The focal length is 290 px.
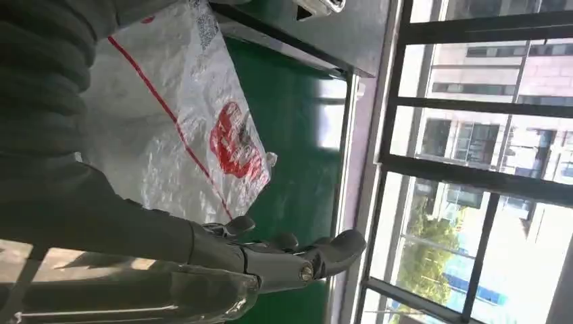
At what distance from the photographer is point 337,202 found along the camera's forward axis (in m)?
0.75

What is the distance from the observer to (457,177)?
89.71 inches

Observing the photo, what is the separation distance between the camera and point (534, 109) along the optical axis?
1.98 meters
